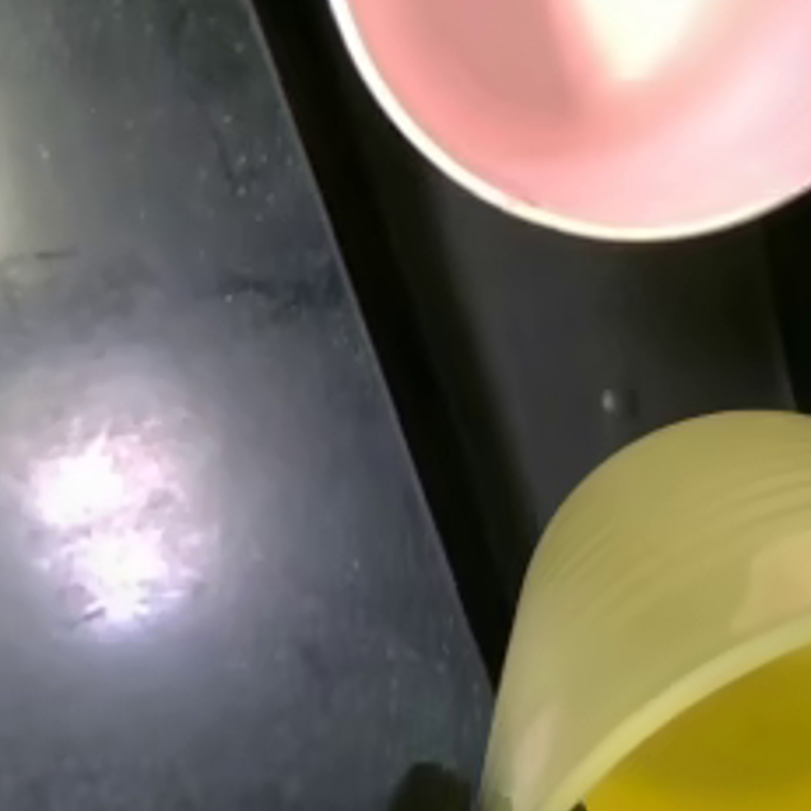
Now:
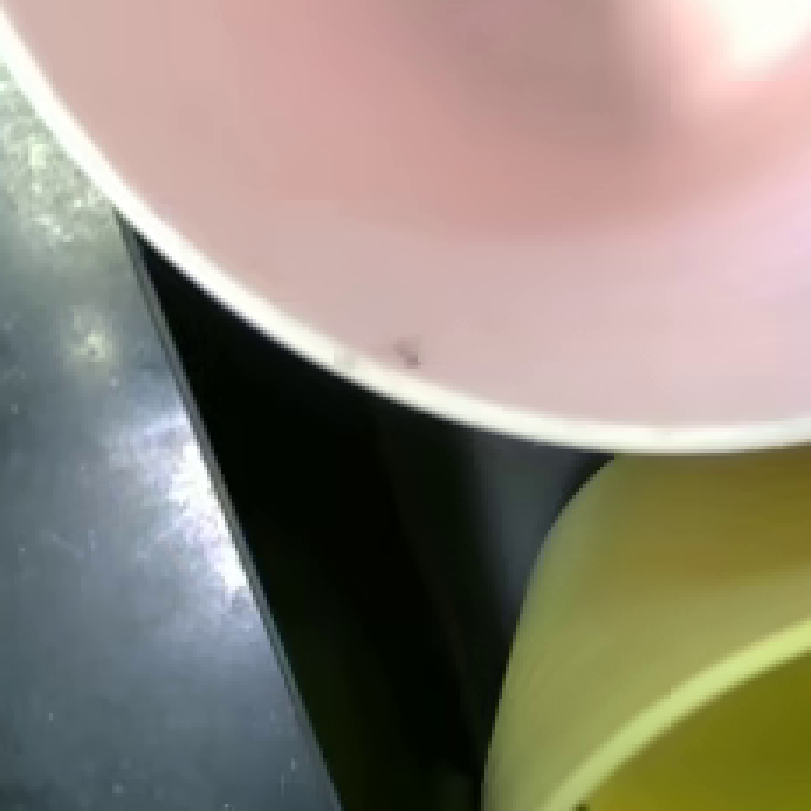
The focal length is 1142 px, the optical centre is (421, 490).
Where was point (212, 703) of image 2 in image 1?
[292, 528]
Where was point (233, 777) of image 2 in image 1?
[307, 582]
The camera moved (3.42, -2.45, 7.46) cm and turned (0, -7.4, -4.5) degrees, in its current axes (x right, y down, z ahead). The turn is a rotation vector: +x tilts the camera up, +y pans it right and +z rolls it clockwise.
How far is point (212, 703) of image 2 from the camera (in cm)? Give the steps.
Same point in image 1: (292, 528)
Lens distortion: small
Corrected for the turn = (292, 528) rotated by (0, 7.4, 4.5) degrees = (437, 523)
Disparity in x = 437 - 212 = 225 px
Pixels from centre = 437 - 421 = 16 px
Depth = (focal length · move right - pixels from centre · move ahead) / disparity = (1142 · 3.42 - 16 · 7.46) / 225 = (3905.64 - 119.36) / 225 = 3786.28 / 225 = 16.8 cm
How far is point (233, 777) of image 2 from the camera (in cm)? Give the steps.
Same point in image 1: (307, 582)
Lens distortion: small
Corrected for the turn = (307, 582) rotated by (0, 7.4, 4.5) degrees = (448, 578)
Disparity in x = 448 - 233 = 215 px
Pixels from centre = 448 - 421 = 27 px
Depth = (focal length · move right - pixels from centre · move ahead) / disparity = (1142 · 3.42 - 27 · 7.46) / 215 = (3905.64 - 201.42) / 215 = 3704.22 / 215 = 17.2 cm
